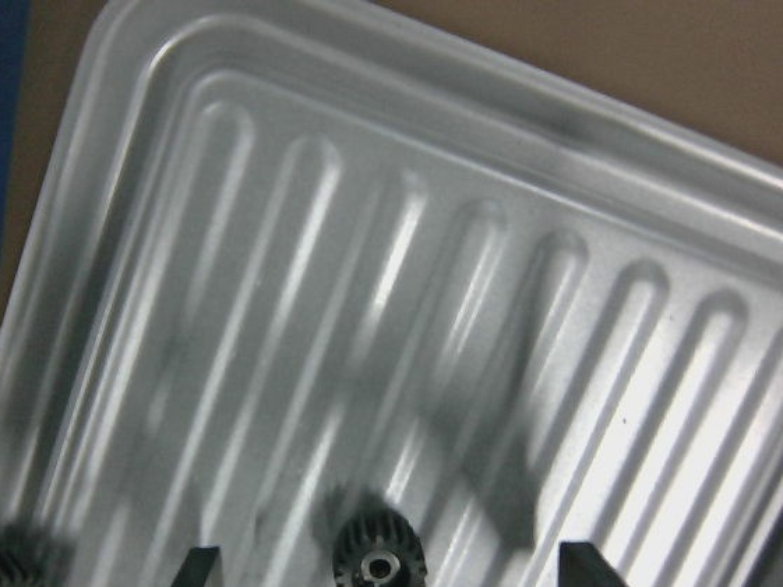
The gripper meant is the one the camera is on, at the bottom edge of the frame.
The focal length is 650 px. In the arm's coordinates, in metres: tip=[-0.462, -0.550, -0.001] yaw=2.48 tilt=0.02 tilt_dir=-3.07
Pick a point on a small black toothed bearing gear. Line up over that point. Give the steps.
Small black toothed bearing gear: pixel (378, 551)
Where the gripper would land: (386, 568)
Error right in the picture ≈ -0.002 m
Error up in the picture ≈ 0.010 m
Picture right, in the arm's axes = (cos(yaw), sin(yaw)) = (cos(2.48), sin(2.48)) = (-0.789, 0.614)
Picture up, in the arm's axes = (-sin(yaw), cos(yaw)) = (-0.614, -0.789)
Move = error right · picture right + error up · picture up = -0.002 · (-0.789, 0.614) + 0.010 · (-0.614, -0.789) = (-0.005, -0.009) m
New position = tip + move = (-0.462, -0.550) + (-0.005, -0.009) = (-0.467, -0.559) m
Distance to move = √((-0.005)² + (-0.009)²) = 0.010 m
Lined up before moving (within 0.02 m)? 0.010 < 0.02, so yes
